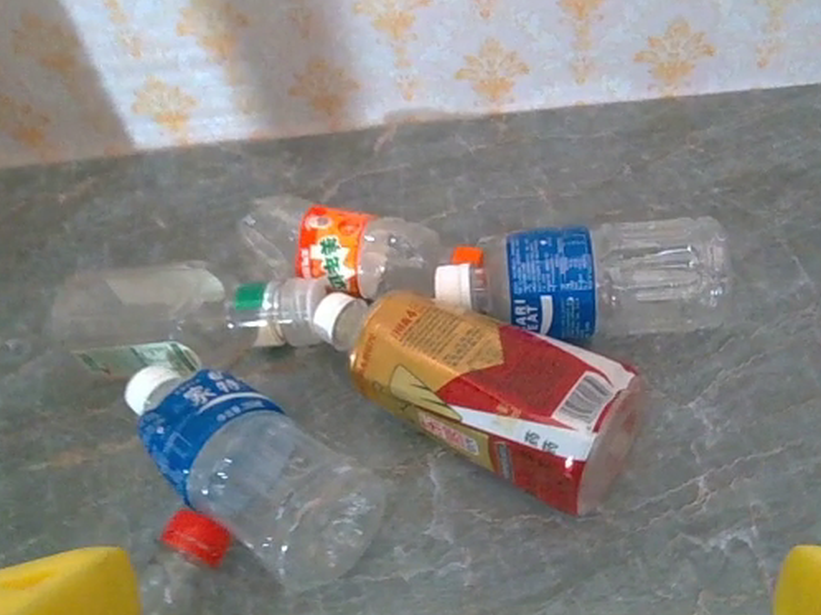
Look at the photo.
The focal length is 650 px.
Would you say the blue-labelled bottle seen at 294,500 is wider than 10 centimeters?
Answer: no
